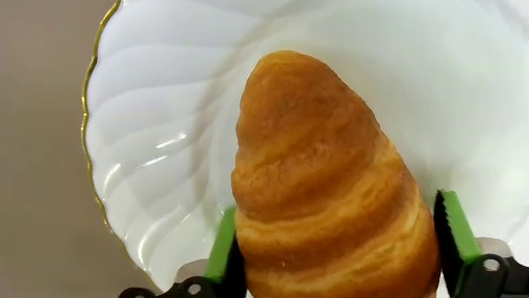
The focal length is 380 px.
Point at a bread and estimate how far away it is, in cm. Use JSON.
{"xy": [336, 236], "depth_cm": 10.1}
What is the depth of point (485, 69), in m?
0.12
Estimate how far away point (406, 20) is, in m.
0.11
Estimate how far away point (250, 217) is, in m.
0.11
